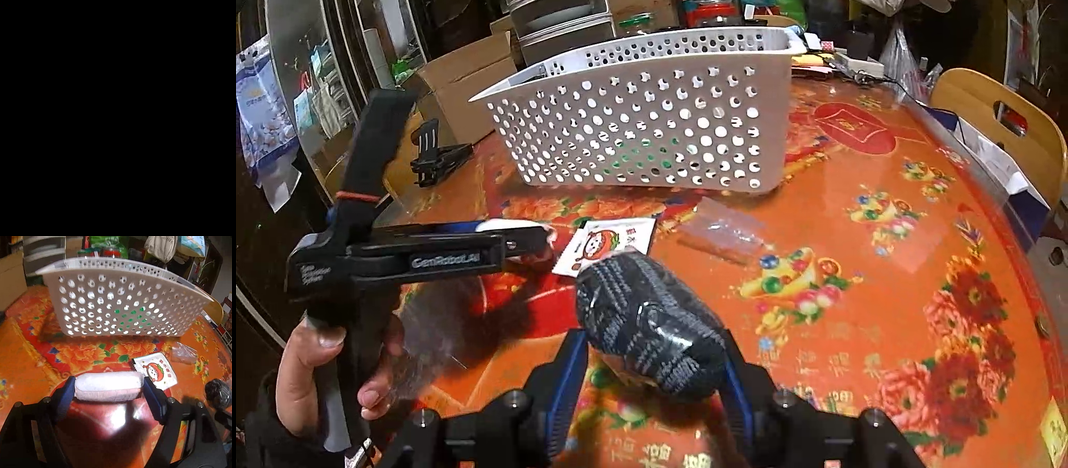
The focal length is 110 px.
(1) Which of these is closer to the viewer: the white perforated basket near (121, 307) or point (84, 343)?
Solution: white perforated basket near (121, 307)
(2) How far does point (97, 437) lie from the point of view of this shot? [centimetres] Leave out the unit.
Solution: 10.3
(3) camera to point (177, 393) distance pls
[centimetres] Leave out the unit.
Solution: 15.1
(4) How far is point (43, 309) from me, looking through this camera? [centimetres] Leave out the unit.
Solution: 23.6
(5) From where this photo was taken, how far away is point (108, 418)? [centimetres] Leave out the unit.
Solution: 12.0
(6) Along the viewing direction, how far away is point (62, 343)? [centimetres] Leave out the unit.
Solution: 17.8
(7) Please give distance of point (147, 367) from the white perforated basket near (121, 307). [centimetres] Leave out the unit.
Solution: 9.5
